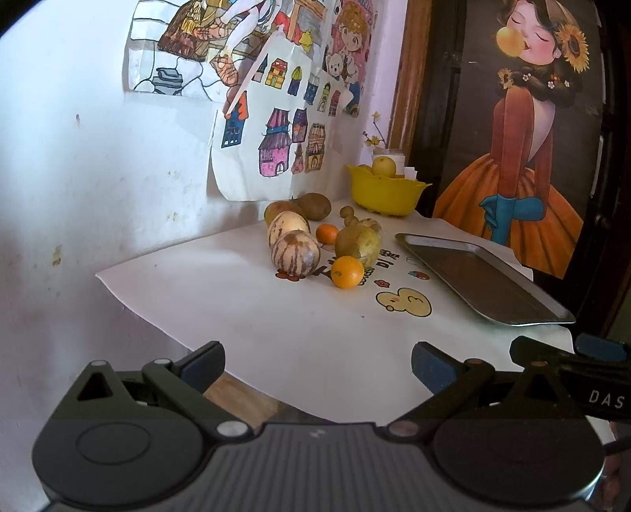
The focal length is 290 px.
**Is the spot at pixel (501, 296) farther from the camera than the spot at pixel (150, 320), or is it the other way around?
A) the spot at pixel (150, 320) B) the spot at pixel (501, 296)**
B

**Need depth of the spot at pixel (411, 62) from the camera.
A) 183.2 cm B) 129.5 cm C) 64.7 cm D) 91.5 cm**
C

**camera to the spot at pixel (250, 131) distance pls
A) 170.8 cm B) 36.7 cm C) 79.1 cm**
B

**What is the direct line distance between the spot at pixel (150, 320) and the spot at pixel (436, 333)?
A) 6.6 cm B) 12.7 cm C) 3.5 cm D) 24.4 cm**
D

